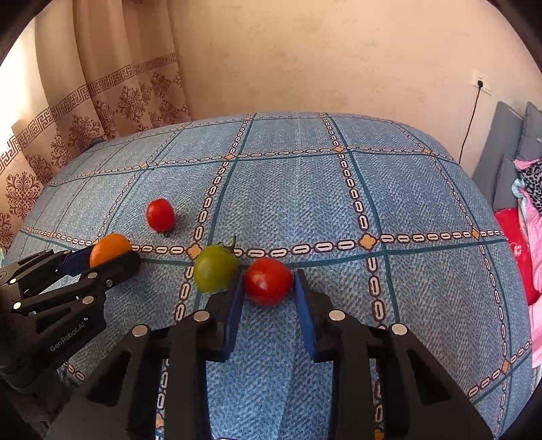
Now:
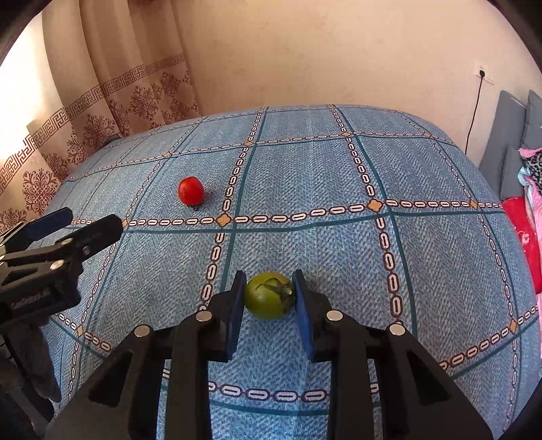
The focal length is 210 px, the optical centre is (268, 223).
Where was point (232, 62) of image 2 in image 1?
[225, 63]
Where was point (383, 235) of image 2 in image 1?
[373, 280]
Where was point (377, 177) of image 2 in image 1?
[372, 205]
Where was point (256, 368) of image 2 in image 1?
[227, 418]
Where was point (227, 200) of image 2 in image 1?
[199, 227]
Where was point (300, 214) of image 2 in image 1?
[281, 249]
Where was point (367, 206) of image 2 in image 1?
[358, 243]
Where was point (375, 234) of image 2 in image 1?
[364, 277]
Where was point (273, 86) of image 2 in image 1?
[265, 90]
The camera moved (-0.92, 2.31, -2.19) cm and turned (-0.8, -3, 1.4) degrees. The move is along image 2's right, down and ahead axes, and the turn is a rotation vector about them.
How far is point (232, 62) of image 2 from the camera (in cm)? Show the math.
Match in image 1: (225, 63)
Lens distortion: too large to triangulate
Depth ≈ 72.0 cm
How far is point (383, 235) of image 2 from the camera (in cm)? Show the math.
Match in image 1: (373, 280)
Lens distortion: too large to triangulate
Depth ≈ 13.5 cm
